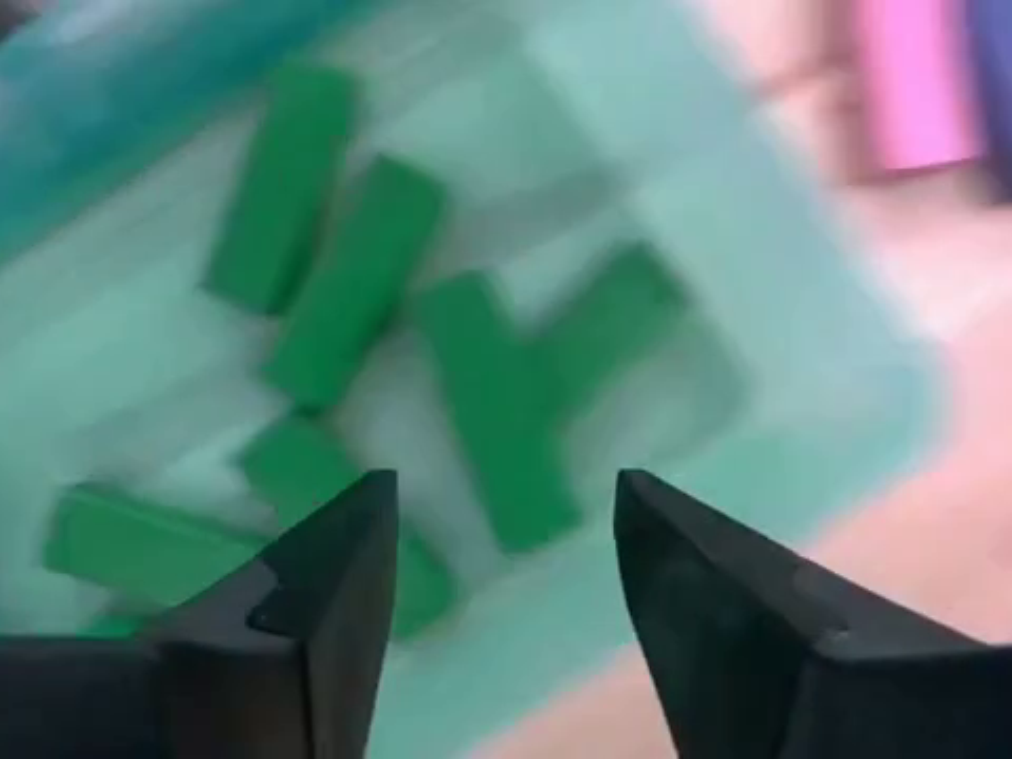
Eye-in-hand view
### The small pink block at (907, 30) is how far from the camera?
19.5 centimeters

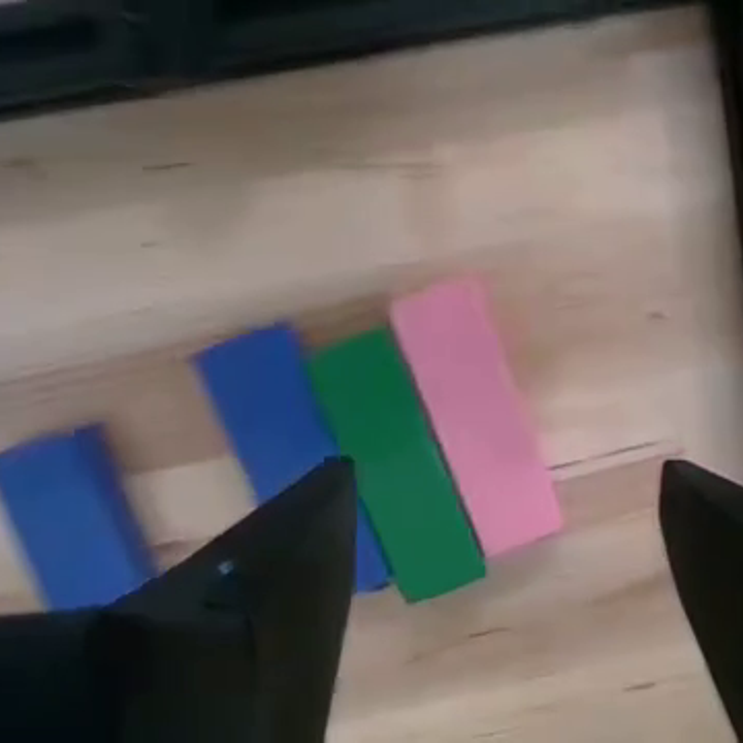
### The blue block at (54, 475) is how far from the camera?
17.4 centimeters

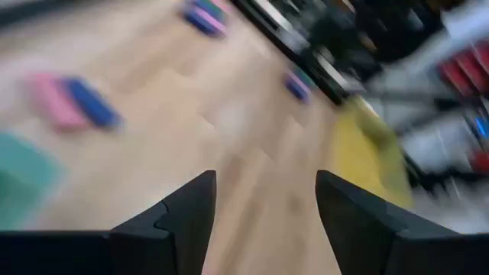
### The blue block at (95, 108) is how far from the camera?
30.1 centimeters

